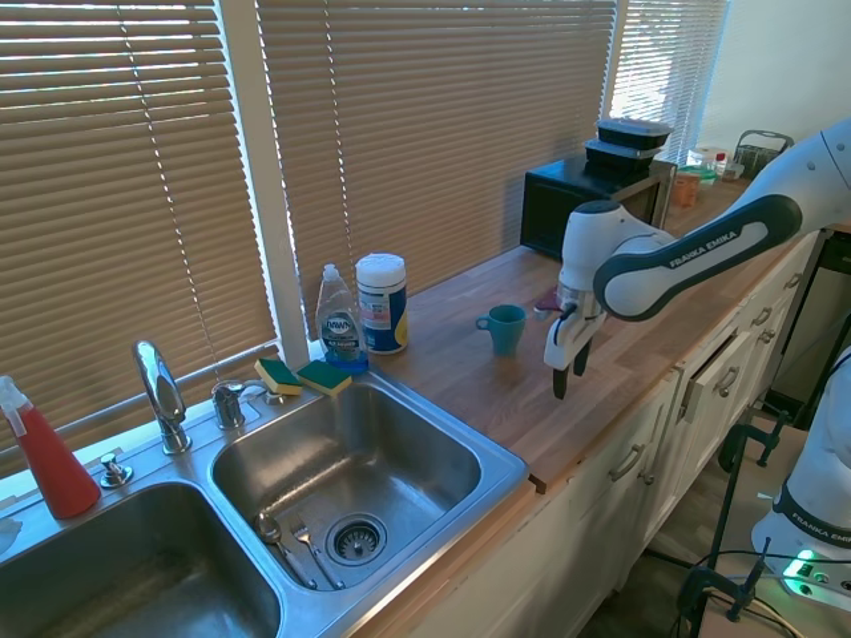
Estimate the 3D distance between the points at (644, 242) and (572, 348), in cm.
20.9
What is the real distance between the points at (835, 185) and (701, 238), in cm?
14.6
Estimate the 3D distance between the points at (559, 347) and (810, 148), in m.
0.41
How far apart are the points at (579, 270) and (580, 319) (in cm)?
8.5
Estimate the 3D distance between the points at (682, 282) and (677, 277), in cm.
1.0
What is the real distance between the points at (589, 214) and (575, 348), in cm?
22.8
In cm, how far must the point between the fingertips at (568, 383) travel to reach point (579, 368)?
4.2
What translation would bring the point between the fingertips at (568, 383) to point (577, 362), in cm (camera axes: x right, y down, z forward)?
2.2, -3.8, 1.7
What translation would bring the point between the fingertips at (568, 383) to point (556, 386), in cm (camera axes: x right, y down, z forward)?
-3.3, -0.1, -4.5
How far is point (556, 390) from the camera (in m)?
0.96
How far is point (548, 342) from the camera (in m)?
0.87
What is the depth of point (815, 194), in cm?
62.1
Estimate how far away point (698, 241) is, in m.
0.67
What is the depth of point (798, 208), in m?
0.62
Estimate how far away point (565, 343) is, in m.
0.85
